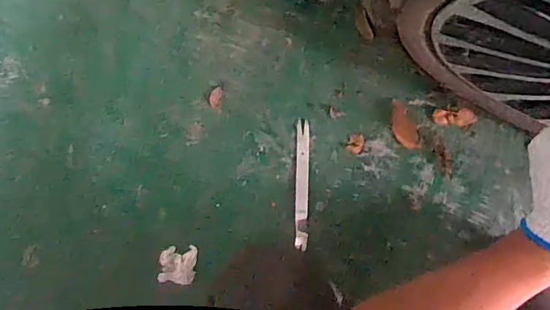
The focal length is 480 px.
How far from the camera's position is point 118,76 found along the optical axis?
971mm

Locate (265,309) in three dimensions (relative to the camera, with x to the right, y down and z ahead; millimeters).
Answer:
(-17, 268, 841)

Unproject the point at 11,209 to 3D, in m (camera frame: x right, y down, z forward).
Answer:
(-0.549, 0.114, 1.010)

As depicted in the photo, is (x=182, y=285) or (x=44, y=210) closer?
(x=182, y=285)

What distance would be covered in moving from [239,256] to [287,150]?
0.21m

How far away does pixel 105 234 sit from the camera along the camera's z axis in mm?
946

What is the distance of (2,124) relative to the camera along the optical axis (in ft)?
3.48

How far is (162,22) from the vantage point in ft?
3.17

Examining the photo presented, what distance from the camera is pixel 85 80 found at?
98.1 cm

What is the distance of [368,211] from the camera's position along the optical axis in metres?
0.84

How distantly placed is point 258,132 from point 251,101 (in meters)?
0.06

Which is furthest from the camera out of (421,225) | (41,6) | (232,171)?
(41,6)

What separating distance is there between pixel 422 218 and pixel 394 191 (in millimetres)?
65

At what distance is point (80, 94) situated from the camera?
0.98m

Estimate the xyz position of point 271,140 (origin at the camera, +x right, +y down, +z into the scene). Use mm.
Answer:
(-6, -28, 893)

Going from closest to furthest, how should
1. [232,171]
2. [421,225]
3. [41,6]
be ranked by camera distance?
[421,225] → [232,171] → [41,6]

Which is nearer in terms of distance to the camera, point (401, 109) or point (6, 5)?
point (401, 109)

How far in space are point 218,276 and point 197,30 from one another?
0.47 m

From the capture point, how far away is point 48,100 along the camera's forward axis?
102.6cm

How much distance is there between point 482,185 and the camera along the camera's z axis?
0.80 meters

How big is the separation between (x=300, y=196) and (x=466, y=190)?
10.99 inches

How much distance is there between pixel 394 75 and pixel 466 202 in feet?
0.81

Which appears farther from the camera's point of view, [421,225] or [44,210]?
[44,210]
